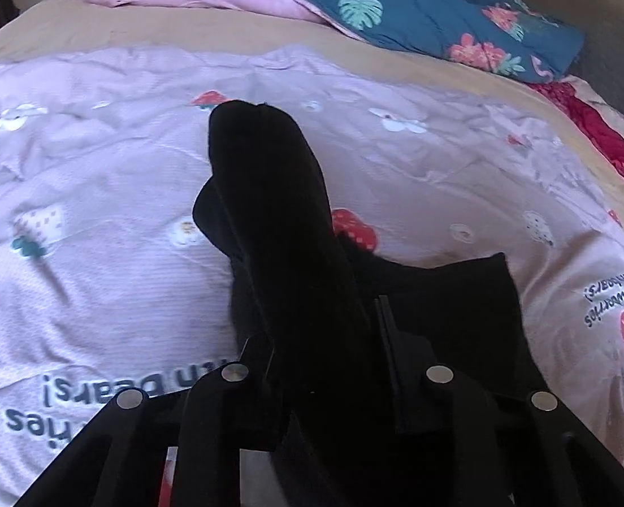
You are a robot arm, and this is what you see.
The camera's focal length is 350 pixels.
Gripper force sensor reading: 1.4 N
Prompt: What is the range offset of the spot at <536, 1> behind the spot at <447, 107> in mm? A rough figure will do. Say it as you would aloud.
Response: Five hundred sixty-nine millimetres

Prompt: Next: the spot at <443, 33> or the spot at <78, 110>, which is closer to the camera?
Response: The spot at <78, 110>

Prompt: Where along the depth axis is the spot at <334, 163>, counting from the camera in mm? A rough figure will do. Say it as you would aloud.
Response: Four hundred two millimetres

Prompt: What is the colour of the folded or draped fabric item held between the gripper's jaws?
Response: The fabric item is black.

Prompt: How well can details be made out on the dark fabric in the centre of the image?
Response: The dark fabric is poorly exposed, so little of its surface detail is visible.

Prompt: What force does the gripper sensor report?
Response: It reports 1.4 N.

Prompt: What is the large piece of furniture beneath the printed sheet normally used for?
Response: It is normally used for sleeping or resting.

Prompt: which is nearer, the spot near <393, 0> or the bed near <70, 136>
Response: The bed

